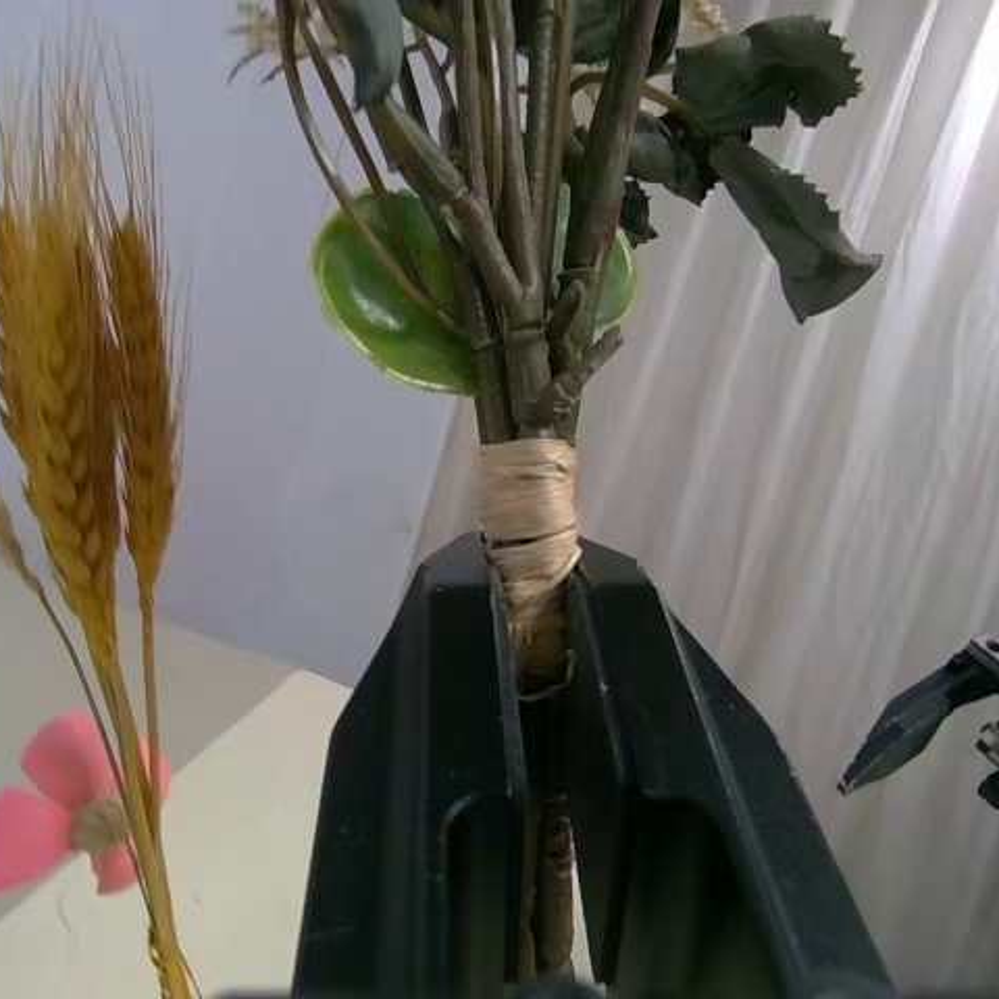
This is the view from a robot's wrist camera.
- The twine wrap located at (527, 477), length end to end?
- It's about 2.5 cm long.
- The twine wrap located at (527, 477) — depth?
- Somewhere near 8.8 cm.
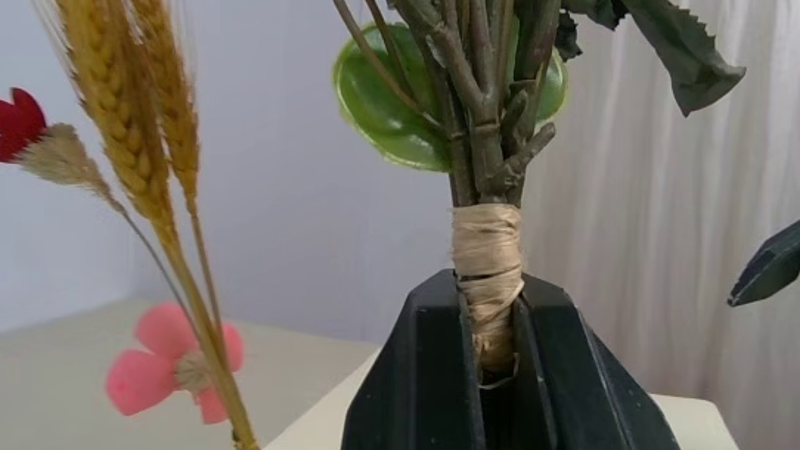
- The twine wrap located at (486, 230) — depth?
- Somewhere near 8.8 cm.
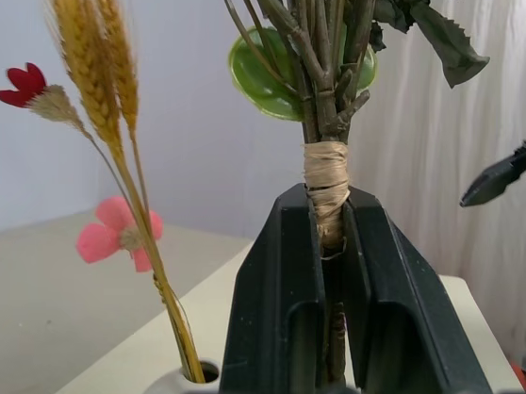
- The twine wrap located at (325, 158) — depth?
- Somewhere near 8.7 cm.
